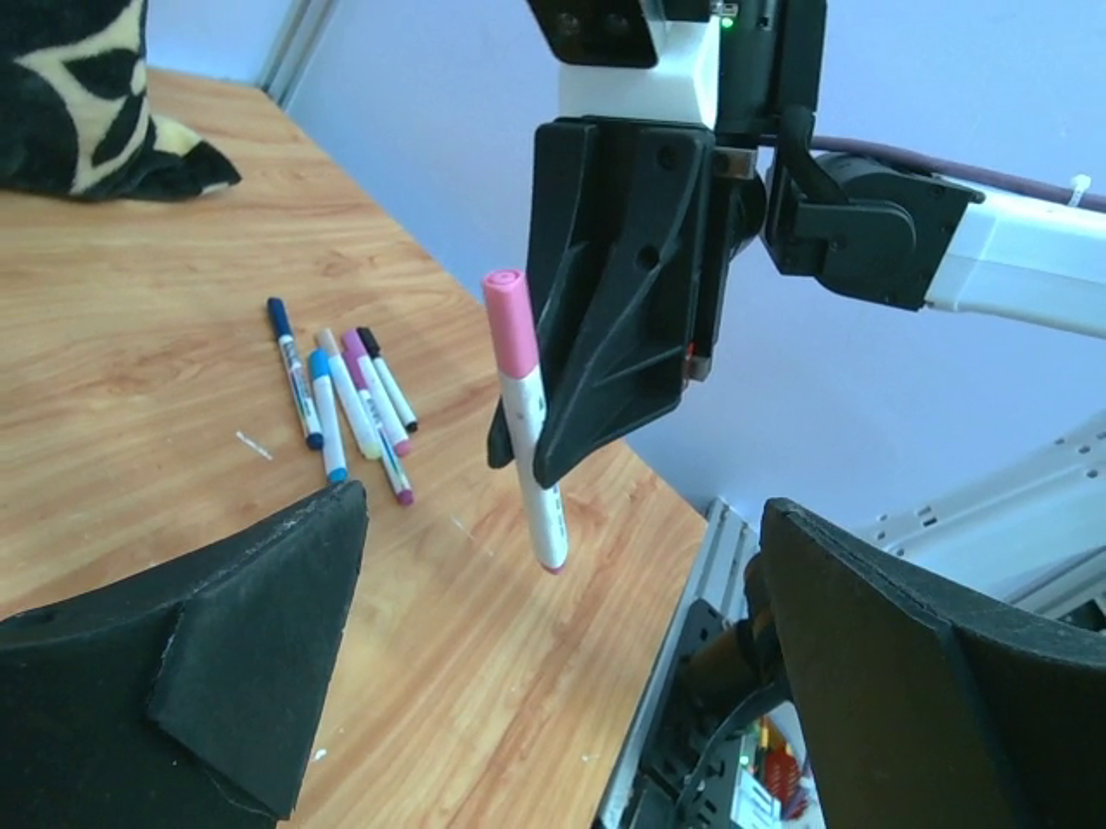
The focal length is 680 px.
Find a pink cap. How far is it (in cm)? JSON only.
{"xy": [505, 285], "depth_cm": 18.2}
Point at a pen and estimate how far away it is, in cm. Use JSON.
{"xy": [279, 315], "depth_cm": 49.4}
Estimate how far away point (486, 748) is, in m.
0.365
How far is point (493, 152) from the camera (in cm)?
75.6
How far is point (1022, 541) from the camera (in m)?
0.382
